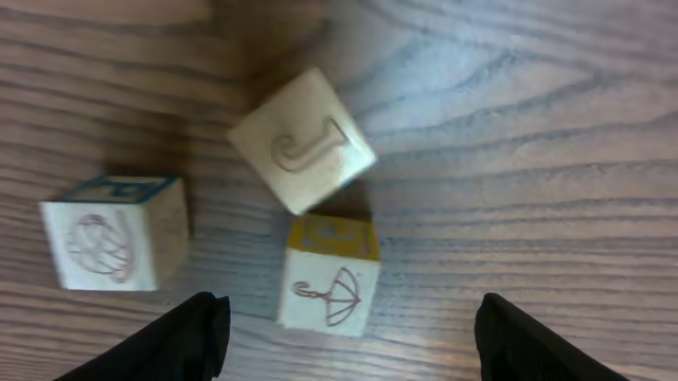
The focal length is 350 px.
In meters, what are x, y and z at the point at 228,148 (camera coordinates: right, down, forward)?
(-0.040, -0.015, 0.124)

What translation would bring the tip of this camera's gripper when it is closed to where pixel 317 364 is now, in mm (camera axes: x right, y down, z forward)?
(-10, 46, 62)

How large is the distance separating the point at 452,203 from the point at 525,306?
0.061 metres

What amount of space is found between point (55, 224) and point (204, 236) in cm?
4.7

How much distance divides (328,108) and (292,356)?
0.387ft

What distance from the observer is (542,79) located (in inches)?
4.60

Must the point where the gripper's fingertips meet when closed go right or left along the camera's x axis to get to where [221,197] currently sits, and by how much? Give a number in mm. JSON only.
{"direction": "left", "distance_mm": 44}

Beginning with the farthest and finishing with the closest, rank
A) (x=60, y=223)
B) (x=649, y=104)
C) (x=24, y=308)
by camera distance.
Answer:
(x=24, y=308) → (x=649, y=104) → (x=60, y=223)

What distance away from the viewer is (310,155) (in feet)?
0.307

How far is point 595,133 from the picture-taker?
0.405 feet

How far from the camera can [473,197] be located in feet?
0.430

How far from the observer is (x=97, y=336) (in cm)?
15.0

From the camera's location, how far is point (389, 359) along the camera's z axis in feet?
0.515

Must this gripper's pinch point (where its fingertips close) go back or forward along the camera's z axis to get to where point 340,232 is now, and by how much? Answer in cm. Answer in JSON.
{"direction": "forward", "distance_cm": 2.6}

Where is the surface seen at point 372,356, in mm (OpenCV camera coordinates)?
(14, 75, 156)

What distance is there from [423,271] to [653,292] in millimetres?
101

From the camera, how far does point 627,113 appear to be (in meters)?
0.121

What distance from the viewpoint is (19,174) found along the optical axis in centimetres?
12.5

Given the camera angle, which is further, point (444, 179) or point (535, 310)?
point (535, 310)

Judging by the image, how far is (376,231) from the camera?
0.443 feet

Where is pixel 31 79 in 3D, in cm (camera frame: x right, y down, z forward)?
(-10.4, -3.8, 11.5)

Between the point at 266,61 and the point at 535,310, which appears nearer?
the point at 266,61

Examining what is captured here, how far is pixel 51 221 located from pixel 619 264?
0.206 meters

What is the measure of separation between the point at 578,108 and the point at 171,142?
14.5 cm

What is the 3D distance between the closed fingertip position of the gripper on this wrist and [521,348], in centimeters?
4.6

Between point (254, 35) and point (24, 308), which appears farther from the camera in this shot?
point (24, 308)

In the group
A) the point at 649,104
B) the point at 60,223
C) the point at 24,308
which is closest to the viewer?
the point at 60,223
